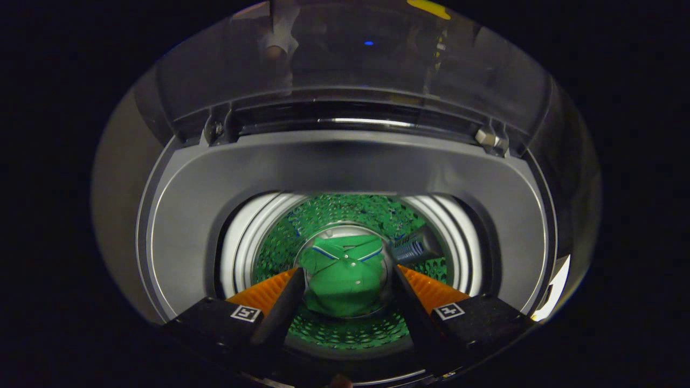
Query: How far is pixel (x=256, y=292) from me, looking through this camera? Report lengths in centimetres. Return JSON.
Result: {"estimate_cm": 9.8}
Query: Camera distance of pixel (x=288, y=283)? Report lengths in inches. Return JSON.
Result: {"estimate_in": 4.7}
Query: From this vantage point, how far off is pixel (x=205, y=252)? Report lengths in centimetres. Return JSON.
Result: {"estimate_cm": 12.2}
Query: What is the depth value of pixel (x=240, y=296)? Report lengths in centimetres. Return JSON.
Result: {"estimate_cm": 8.7}
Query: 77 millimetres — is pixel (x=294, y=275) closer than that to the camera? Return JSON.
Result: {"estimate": false}
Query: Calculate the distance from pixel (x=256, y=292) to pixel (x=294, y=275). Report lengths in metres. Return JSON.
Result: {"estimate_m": 0.042}
